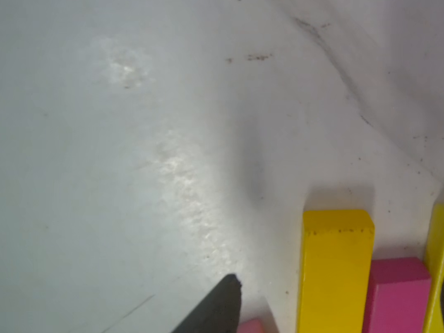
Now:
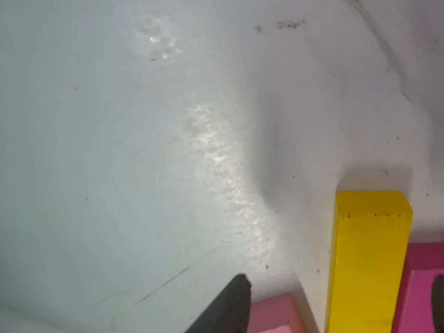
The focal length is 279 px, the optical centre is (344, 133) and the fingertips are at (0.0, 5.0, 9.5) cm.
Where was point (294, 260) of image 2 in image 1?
[262, 283]
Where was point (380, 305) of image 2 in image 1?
[348, 322]
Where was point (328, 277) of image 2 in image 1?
[297, 297]
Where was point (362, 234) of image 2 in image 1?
[328, 250]
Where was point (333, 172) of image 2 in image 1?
[300, 192]
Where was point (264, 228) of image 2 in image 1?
[232, 251]
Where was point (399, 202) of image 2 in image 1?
[362, 218]
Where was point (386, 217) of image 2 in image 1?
[349, 232]
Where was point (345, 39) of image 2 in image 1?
[309, 70]
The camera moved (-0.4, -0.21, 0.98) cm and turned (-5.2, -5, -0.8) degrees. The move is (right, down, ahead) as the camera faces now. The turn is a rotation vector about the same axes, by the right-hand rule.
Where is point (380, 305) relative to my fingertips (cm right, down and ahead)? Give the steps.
Match in image 1: (348, 322)
Lens distortion: small
Without the rotation = (348, 322) rotated by (5.2, 5, 0.8) degrees = (369, 288)
Parallax in y = 288 − 305 = -17 px
Pixels from centre = 288 − 133 = 155 px
Depth = (focal length × move down − pixels from centre × move ahead) ÷ parallax = (279 × (-0.21) − 155 × 0.98) ÷ (-17) = (-58.59 − 151.9) ÷ (-17) = -210.49 ÷ (-17) = 12.4 cm
Right of the camera ≈ 1.6 cm
Down from the camera ≈ 7.2 cm
Offset = (right, down, depth) − fingertips = (1.6, 7.2, 12.4) − (0.0, 5.0, 9.5) = (1.6, 2.2, 2.9) cm
Is that point where the fingertips would close? no
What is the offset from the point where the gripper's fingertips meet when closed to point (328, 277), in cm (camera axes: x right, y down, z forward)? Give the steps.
Match in image 1: (297, 297)
Lens distortion: small
Without the rotation = (297, 297) rotated by (5.2, 5, 0.8) degrees = (321, 263)
Parallax in y = 263 − 277 = -14 px
Pixels from centre = 263 − 133 = 130 px
Depth = (focal length × move down − pixels from centre × move ahead) ÷ parallax = (279 × (-0.21) − 130 × 0.98) ÷ (-14) = (-58.59 − 127.4) ÷ (-14) = -185.99 ÷ (-14) = 13.3 cm
Right of the camera ≈ -0.7 cm
Down from the camera ≈ 6.4 cm
Offset = (right, down, depth) − fingertips = (-0.7, 6.4, 13.3) − (0.0, 5.0, 9.5) = (-0.7, 1.4, 3.8) cm
Is that point where the fingertips would close? no
